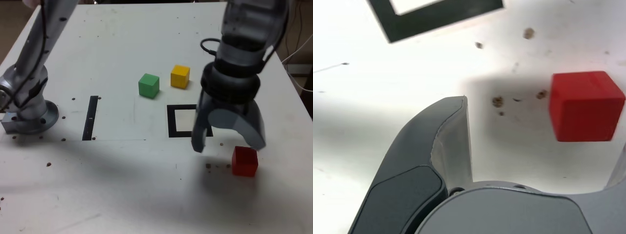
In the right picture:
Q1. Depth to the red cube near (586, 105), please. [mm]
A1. 140 mm

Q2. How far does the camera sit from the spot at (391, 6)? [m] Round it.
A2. 0.16 m

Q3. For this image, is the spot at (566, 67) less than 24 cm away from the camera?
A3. yes

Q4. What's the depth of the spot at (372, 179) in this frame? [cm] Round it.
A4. 31 cm

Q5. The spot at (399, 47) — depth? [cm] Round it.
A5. 18 cm

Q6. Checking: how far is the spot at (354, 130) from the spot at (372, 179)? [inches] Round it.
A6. 4 in

